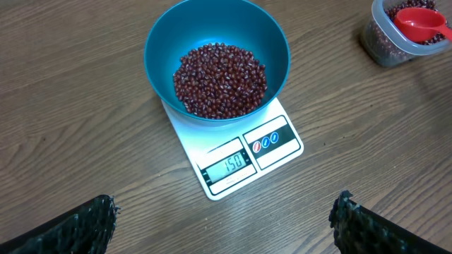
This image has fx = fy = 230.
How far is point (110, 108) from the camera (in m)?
0.35
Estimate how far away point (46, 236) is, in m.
0.06
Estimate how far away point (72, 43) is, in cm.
38.2
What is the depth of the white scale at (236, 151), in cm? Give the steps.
Physical size ≈ 15.1 cm
Opposite edges: (186, 152), (280, 105)
Size in pixels = √((280 − 186)² + (152 − 105)²) = 105 px
Depth = focal length × physical size / size in pixels = 230 × 15.1 / 105 = 33.1 cm
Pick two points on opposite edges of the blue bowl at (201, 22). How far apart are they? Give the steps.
Physical size ≈ 16.8 cm
Opposite edges: (145, 61), (289, 61)
Size in pixels = 289 − 145 = 144 px
